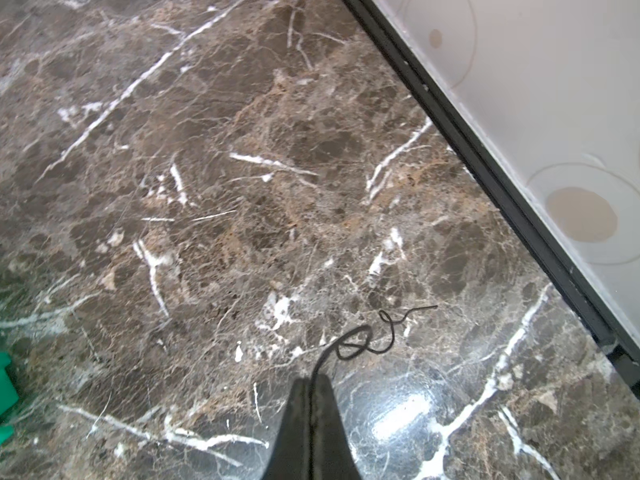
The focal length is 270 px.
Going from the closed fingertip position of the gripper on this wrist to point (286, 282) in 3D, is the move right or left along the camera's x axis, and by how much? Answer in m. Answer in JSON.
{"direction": "left", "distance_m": 0.026}

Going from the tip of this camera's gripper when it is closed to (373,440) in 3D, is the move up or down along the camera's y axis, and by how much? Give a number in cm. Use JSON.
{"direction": "down", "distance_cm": 9.6}

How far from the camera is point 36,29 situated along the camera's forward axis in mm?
273

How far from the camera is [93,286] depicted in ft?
0.748

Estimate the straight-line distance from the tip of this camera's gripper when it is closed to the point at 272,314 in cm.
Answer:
13.7

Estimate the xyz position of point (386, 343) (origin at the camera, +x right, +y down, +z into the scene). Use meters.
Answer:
(0.054, 0.080, 0.223)

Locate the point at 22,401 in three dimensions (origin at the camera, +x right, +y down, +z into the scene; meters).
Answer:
(-0.242, 0.122, 0.211)

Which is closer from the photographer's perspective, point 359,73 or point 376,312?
point 376,312

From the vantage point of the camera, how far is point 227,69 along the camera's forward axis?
26.6cm

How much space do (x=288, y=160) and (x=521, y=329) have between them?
24.0 cm

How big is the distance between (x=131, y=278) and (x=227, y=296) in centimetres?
8.7

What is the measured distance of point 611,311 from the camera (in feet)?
0.838

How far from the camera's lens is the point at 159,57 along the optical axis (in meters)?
0.268

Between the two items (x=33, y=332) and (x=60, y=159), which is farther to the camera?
(x=60, y=159)

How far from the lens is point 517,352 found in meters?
0.223

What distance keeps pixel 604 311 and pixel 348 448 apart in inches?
12.44

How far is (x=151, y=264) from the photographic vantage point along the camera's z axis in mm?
232

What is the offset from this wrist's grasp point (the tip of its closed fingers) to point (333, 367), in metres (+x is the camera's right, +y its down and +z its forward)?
(0.014, 0.048, 0.125)

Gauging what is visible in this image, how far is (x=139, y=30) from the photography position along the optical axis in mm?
273

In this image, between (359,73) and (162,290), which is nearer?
(162,290)

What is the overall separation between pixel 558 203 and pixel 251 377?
31.8 cm

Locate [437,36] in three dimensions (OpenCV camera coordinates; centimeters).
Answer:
(12.4, -20.2, 28.7)

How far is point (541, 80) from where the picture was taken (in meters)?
0.227

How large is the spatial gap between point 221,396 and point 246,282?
0.087m

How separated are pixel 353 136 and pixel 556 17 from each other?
0.163m
